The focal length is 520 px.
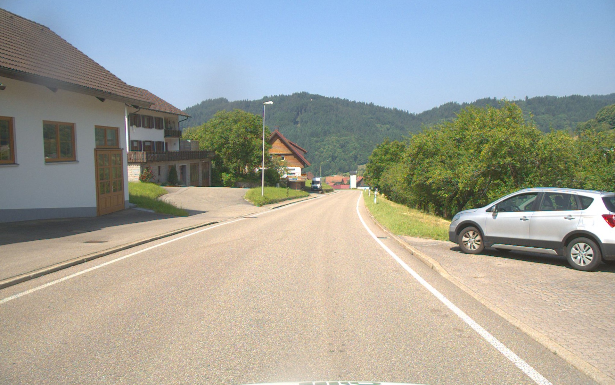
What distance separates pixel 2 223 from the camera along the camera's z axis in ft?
53.5

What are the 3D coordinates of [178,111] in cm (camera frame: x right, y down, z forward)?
(-1773, -986, 6857)

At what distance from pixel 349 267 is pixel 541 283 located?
354 cm

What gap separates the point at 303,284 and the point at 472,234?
5541mm

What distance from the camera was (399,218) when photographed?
21.8 m

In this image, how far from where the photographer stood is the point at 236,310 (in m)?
6.50

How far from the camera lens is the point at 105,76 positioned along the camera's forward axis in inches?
986

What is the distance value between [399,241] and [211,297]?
859 cm

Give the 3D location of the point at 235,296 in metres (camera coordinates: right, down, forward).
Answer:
(-1.11, 1.47, 7.48)

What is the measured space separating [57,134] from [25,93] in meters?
2.48

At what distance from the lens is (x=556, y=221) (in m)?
10.8

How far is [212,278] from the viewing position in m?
8.94

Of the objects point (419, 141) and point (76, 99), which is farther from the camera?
point (419, 141)

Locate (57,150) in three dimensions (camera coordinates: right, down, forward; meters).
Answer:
(-9.77, -1.42, 19.79)

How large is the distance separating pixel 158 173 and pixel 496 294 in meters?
54.5

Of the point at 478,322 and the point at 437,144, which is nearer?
the point at 478,322

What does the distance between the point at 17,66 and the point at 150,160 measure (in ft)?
129

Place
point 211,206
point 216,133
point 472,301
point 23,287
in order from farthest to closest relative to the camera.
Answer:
1. point 216,133
2. point 211,206
3. point 23,287
4. point 472,301

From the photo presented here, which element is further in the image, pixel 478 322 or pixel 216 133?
pixel 216 133

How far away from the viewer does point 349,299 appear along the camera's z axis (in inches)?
287

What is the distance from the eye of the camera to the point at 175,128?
68.5m

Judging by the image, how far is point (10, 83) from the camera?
16797mm

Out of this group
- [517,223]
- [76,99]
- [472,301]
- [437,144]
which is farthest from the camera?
[437,144]
